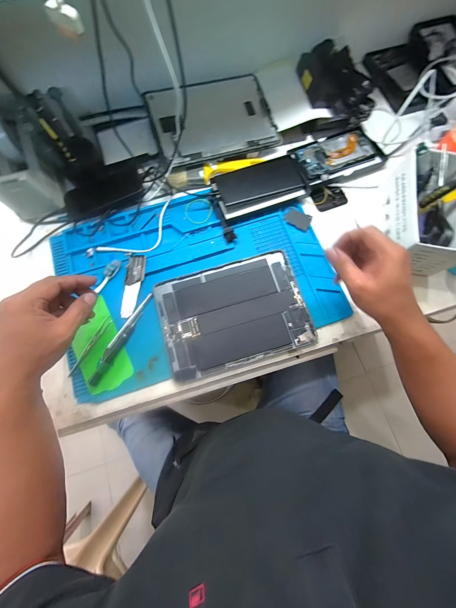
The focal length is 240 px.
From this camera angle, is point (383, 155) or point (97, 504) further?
point (97, 504)

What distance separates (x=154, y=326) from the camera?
402 mm

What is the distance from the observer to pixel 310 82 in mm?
471

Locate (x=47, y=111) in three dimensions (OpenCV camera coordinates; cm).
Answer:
(-29.6, -31.6, 39.0)

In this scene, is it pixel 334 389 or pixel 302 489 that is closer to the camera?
pixel 302 489

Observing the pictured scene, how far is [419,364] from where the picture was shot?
1.014 ft

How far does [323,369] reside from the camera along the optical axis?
0.553 metres

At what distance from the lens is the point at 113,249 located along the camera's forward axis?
1.448 ft

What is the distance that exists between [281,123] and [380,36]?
33.5cm

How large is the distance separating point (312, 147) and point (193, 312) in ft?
1.367

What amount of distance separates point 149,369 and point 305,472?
0.264m

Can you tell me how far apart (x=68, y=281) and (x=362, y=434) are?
51.29 inches

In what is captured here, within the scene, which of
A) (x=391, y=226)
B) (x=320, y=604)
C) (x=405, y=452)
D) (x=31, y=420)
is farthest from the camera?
(x=405, y=452)

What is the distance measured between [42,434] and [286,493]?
0.987ft

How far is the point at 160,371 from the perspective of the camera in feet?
1.281

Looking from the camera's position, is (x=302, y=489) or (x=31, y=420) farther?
(x=31, y=420)

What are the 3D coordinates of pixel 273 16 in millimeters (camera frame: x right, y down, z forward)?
(106, -671, 555)

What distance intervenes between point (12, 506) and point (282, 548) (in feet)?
0.954

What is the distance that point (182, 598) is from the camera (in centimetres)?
18.3

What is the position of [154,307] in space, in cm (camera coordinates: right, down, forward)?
(-12.8, 0.5, 41.2)

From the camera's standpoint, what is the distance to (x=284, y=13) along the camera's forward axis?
0.544 m

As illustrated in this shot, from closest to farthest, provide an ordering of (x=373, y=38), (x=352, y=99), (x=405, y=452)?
(x=352, y=99), (x=373, y=38), (x=405, y=452)

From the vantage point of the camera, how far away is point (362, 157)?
1.571 ft
